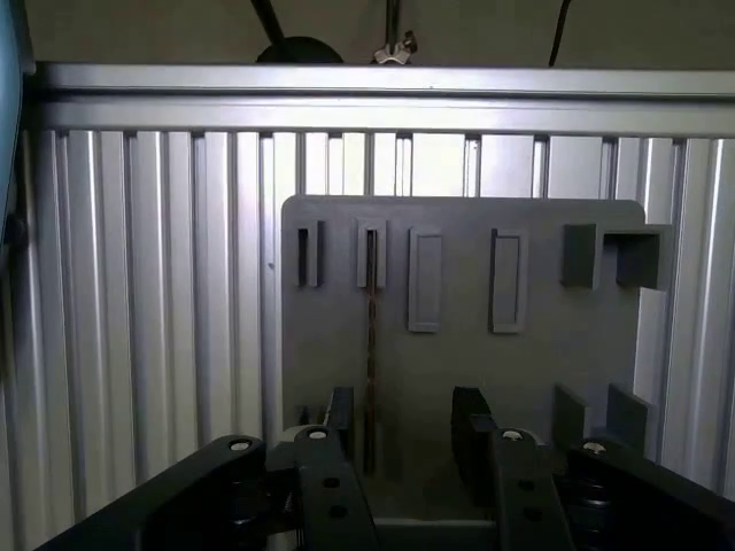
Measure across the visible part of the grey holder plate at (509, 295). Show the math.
Actual size ~ 20.5 cm
Edge pixels: (282, 355), (634, 360)
Size in the image = sqrt((634 - 282)**2 + (360 - 355)**2) = 352 px
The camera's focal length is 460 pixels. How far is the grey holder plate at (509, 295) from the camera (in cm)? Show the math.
Distance from the camera = focal length * actual size / size in the image = 460 * 20.5 / 352 = 26.8 cm
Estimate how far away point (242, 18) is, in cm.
101.6
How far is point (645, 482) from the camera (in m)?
0.094
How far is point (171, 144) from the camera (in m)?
0.261
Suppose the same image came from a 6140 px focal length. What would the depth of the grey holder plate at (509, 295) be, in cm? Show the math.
Distance from the camera = focal length * actual size / size in the image = 6140 * 20.5 / 352 = 357.6 cm
